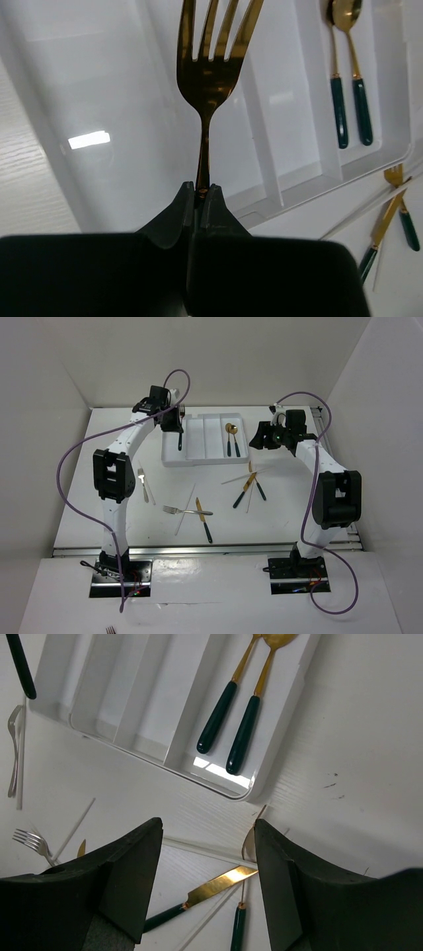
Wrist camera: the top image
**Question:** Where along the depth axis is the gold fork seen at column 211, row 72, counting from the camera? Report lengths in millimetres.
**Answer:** About 127 millimetres.

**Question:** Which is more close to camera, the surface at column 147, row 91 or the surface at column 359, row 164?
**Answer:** The surface at column 147, row 91.

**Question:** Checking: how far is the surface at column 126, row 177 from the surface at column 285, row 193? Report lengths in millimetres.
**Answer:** About 176 millimetres.

